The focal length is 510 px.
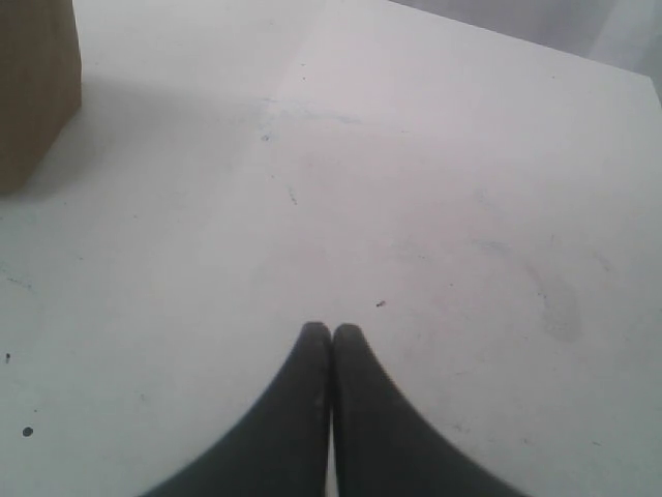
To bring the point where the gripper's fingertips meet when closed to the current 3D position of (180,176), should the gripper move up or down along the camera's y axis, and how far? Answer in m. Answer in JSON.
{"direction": "up", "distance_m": 0.068}

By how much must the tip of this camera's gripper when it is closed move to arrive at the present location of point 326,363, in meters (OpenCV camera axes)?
(0.000, -0.006, -0.025)

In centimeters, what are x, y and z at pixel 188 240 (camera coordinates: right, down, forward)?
(-9.2, 0.9, 33.1)

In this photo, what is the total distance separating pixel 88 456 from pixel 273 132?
0.870 ft

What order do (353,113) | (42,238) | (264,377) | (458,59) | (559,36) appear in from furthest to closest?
(559,36)
(458,59)
(353,113)
(42,238)
(264,377)

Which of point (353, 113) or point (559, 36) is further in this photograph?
point (559, 36)

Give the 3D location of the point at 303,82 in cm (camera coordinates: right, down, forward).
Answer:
(-2.5, -13.4, 47.4)

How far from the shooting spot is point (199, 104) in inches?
16.71

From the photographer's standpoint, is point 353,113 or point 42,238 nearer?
point 42,238

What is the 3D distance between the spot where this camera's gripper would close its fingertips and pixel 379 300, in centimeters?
21.1

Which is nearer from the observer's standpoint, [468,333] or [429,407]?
[429,407]

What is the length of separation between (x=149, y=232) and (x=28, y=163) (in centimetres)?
9.1

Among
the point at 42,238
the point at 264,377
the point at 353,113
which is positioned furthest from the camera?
the point at 353,113

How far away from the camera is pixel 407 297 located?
0.33 metres

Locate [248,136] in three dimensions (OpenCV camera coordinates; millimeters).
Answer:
(-65, -73, 410)

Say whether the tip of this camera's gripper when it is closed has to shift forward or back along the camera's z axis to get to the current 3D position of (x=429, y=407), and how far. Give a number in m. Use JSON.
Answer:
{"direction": "forward", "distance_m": 0.167}

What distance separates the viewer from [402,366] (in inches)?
11.83

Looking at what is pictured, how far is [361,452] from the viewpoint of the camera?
69 mm

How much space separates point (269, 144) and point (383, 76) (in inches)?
6.44

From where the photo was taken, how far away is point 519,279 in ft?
1.19

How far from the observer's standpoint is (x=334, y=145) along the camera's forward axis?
1.387 ft

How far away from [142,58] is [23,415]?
314 mm

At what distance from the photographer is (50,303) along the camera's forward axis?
0.941 ft

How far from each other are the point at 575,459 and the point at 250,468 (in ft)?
0.92

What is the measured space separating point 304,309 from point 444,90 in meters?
0.30

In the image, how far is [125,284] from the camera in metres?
0.30

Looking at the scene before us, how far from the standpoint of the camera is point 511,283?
0.36 metres
